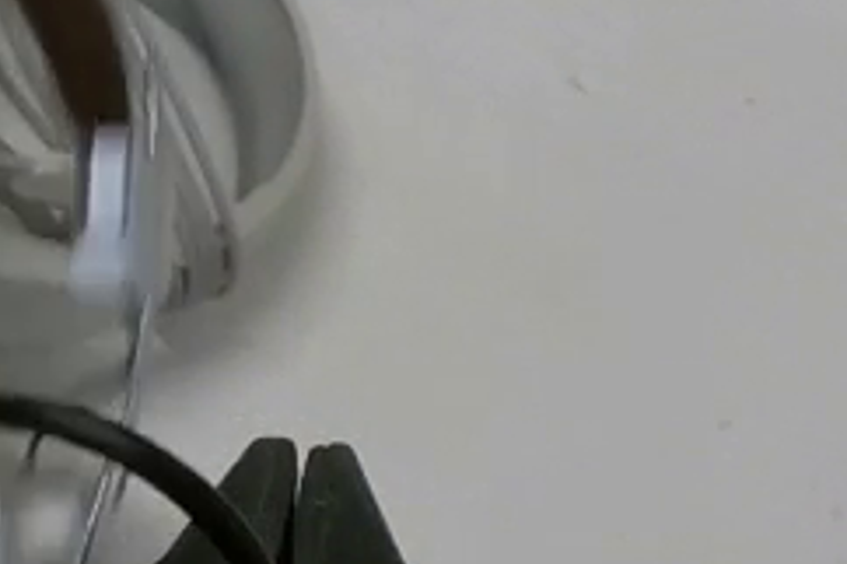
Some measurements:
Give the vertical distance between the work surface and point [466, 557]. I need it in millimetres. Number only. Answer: 0
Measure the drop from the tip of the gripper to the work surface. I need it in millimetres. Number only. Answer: 268
